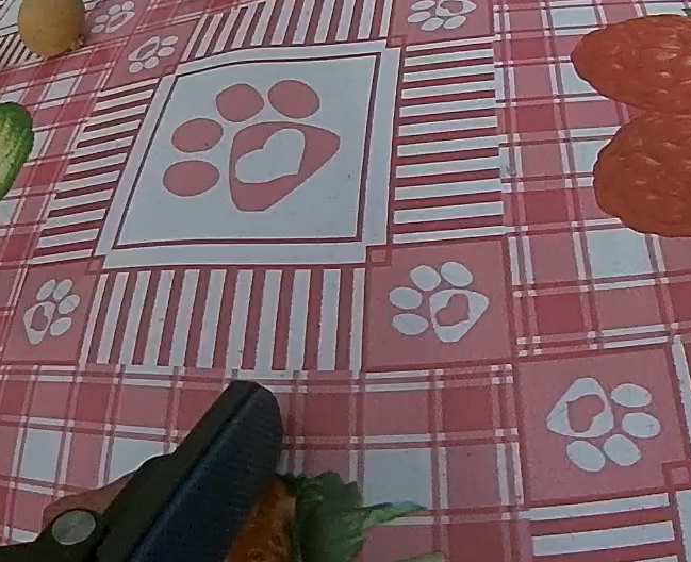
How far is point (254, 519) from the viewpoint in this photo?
0.117m

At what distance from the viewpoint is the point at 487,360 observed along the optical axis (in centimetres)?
12.1

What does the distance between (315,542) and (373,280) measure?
5.4 centimetres

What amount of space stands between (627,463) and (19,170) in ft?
0.613

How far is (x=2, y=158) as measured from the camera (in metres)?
0.197

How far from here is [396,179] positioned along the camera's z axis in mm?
148

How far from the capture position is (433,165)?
0.484 ft

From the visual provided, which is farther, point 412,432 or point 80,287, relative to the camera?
point 80,287

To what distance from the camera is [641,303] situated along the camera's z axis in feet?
0.385

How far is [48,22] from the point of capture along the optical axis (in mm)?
205

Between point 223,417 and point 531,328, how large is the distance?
6.0 centimetres

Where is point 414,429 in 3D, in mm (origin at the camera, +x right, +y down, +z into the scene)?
(12, 27, 118)

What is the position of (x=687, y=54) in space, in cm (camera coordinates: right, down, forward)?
(8.6, -5.8, 14.5)

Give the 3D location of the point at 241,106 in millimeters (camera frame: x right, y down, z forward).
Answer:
(-30, -46, 174)

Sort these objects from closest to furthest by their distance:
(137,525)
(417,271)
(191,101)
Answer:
(137,525)
(417,271)
(191,101)

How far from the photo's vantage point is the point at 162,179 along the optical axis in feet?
0.549

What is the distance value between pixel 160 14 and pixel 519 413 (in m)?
0.183

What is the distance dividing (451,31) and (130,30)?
118mm

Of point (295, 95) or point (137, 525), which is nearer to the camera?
point (137, 525)

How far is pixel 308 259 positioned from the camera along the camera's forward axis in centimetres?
14.3

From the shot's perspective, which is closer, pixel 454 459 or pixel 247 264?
pixel 454 459

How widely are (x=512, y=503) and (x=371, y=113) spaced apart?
0.326 feet

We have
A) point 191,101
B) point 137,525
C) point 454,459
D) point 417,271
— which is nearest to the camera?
point 137,525
